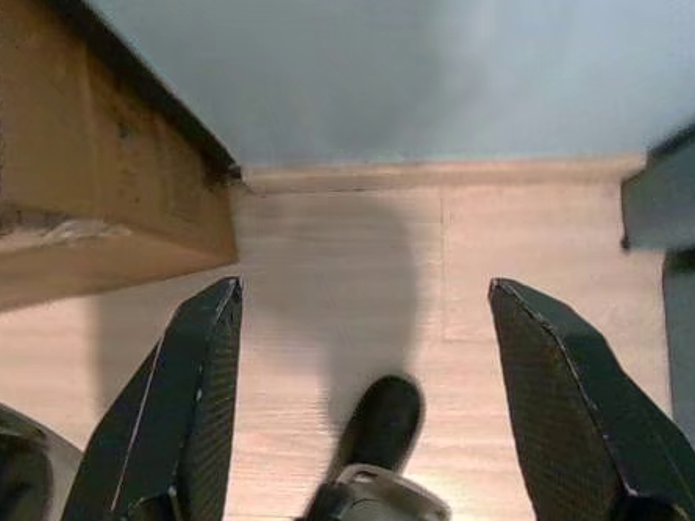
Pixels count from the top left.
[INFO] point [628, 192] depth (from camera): 0.650 m.
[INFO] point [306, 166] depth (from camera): 0.631 m.
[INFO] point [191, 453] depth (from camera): 0.074 m.
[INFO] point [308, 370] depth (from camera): 0.674 m.
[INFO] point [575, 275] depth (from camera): 0.663 m.
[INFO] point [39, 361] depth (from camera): 0.684 m.
